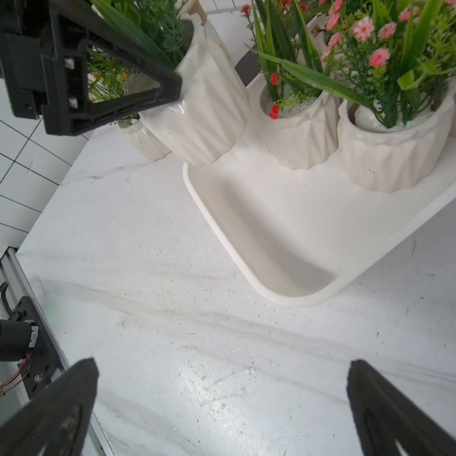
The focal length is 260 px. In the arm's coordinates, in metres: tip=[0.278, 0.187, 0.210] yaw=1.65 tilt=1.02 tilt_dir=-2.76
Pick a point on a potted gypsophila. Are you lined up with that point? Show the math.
Potted gypsophila: at (199, 125)
Going straight down, the gripper lands at: (309, 373)
Offset right in the picture ~ -0.038 m
Offset up in the picture ~ 0.171 m
Picture right, in the arm's axes = (cos(yaw), sin(yaw)) = (cos(1.65), sin(1.65)) = (-0.079, 0.997)
Picture up, in the arm's axes = (-sin(yaw), cos(yaw)) = (-0.997, -0.079)
Move = offset right * picture right + offset up * picture up = -0.038 * (-0.079, 0.997) + 0.171 * (-0.997, -0.079) = (-0.167, -0.051) m
Target = tip + move = (0.278, 0.187) + (-0.167, -0.051) = (0.111, 0.136) m
Length of the move = sqrt((-0.167)**2 + (-0.051)**2) = 0.175 m
Lined up (within 0.02 m)? 0.175 >= 0.02, so no
